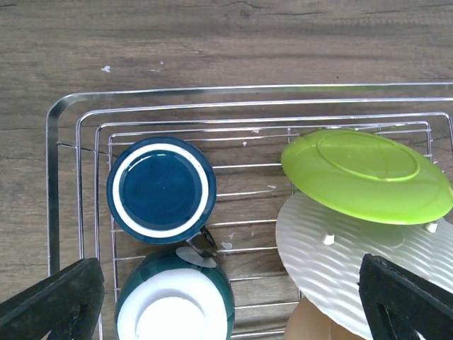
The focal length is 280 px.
The lateral offset of the dark blue mug at <163, 187> from the gripper fingertips is 2.0 inches left.
Measured along the approach axis, the fingertips are short of the plate at <367, 176> by 5.3 inches.
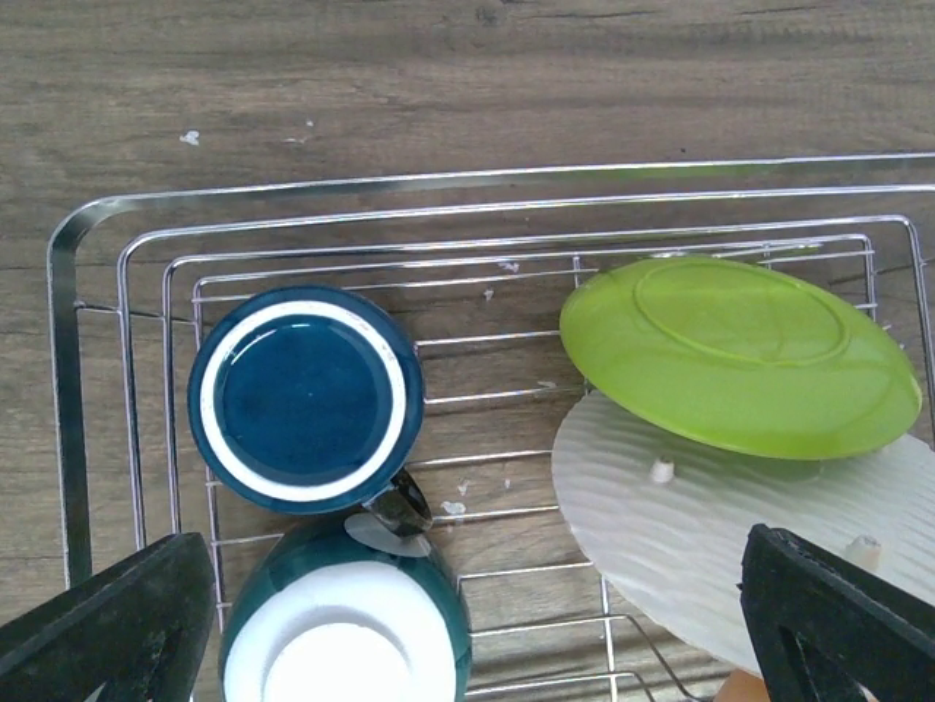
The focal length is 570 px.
The lateral offset of the dark blue mug at <307, 388> from the gripper fingertips is 2.3 inches left.
Measured along the approach axis, the fingertips are short of the dark blue mug at <307, 388> by 4.1 inches.
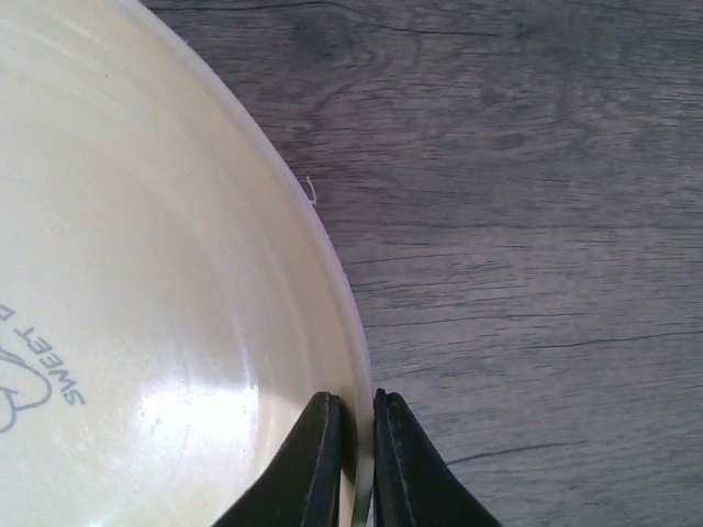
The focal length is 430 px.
The lateral offset of the plate at <179, 312> from the gripper fingertips is 2.0 inches left.
Measured along the approach axis, the fingertips are short of the plate at <179, 312> by 1.3 inches.
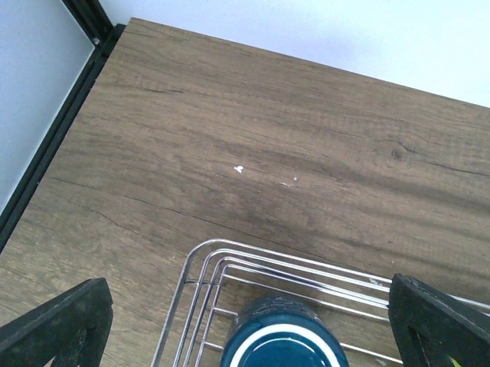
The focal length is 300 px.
The lateral offset of the dark blue mug at <278, 332> from the gripper fingertips is 0.7 inches right.
Measured along the approach axis, the fingertips are short of the dark blue mug at <278, 332> by 2.2 inches.
